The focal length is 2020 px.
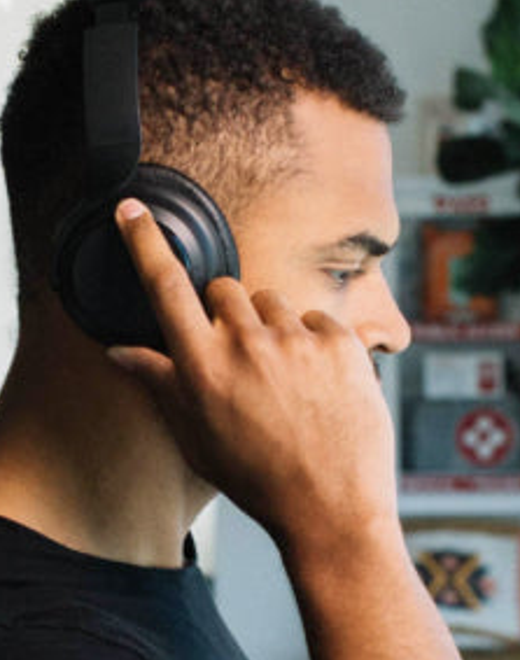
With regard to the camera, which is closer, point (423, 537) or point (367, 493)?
point (367, 493)

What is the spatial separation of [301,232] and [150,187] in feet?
0.27

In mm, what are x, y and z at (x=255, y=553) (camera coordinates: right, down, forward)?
(-14, 689, 6203)

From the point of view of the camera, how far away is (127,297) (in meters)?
0.95

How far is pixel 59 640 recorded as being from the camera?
0.86 m

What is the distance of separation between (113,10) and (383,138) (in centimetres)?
15

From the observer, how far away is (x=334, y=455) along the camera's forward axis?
90 cm

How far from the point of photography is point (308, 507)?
2.94ft

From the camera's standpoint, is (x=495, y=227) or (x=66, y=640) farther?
(x=495, y=227)

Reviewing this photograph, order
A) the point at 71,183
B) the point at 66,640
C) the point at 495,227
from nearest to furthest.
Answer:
the point at 66,640 < the point at 71,183 < the point at 495,227

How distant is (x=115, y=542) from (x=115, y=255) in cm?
14

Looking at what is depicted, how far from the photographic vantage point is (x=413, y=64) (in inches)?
243

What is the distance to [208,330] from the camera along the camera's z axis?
3.02 feet

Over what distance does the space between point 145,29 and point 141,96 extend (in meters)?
0.03

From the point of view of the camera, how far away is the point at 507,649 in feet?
19.6

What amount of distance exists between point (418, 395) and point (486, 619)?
2.33 feet

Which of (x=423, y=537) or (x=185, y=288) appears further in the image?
(x=423, y=537)

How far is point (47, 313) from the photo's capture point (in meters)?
1.02

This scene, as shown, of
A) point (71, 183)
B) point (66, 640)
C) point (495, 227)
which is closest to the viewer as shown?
point (66, 640)

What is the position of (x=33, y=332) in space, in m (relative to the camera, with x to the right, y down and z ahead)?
(-0.12, 0.00, 1.03)

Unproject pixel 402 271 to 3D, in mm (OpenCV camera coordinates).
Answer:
(429, -175, 6145)

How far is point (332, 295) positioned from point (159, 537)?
5.9 inches

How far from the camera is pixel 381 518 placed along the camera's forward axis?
90 centimetres
